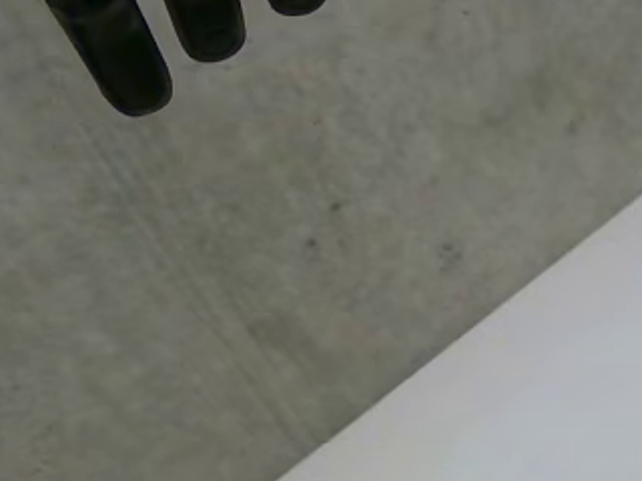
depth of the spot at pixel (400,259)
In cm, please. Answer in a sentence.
I'd say 73.1 centimeters.
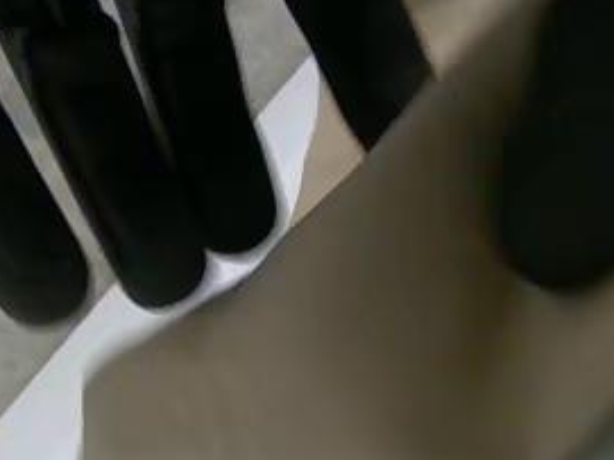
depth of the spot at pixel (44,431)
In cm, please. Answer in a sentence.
I'd say 35.6 centimeters.
